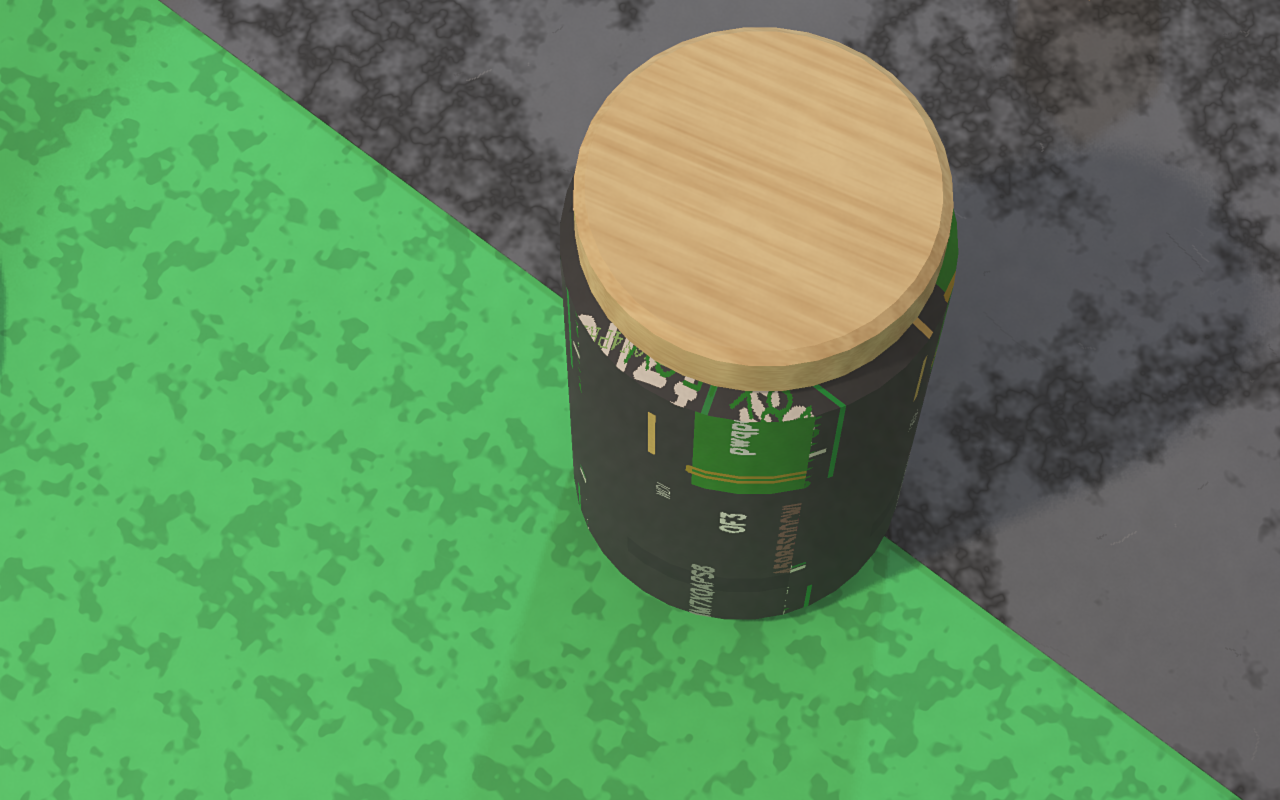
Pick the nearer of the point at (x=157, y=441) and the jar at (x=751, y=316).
the jar at (x=751, y=316)
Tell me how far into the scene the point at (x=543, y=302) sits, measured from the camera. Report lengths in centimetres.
60.3 centimetres
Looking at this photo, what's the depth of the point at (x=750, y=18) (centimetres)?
63.1 centimetres
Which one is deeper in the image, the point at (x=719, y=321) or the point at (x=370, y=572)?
the point at (x=370, y=572)
